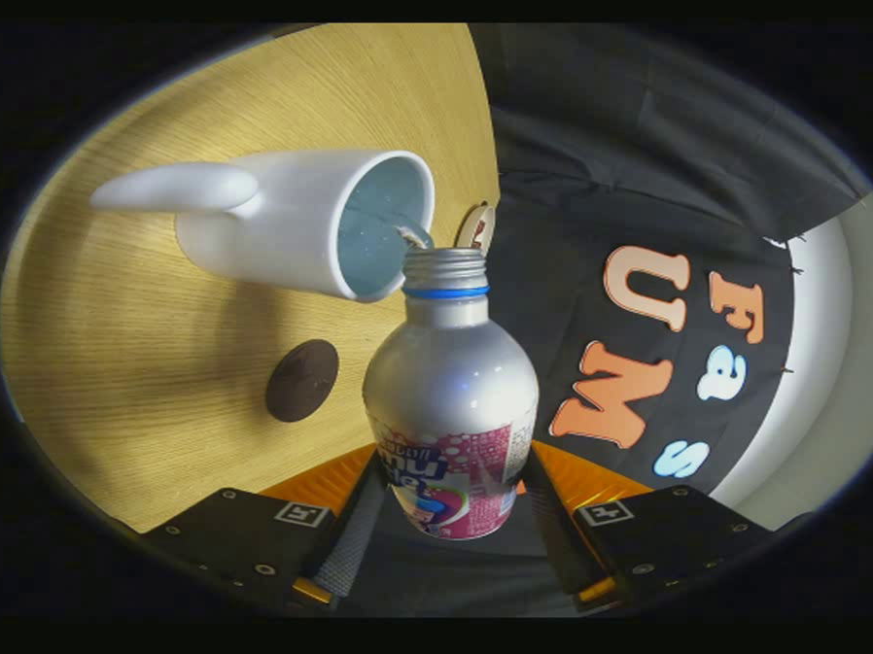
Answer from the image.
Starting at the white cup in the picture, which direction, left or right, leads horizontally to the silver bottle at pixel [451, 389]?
Right
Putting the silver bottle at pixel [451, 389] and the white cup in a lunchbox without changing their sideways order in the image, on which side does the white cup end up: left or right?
Left
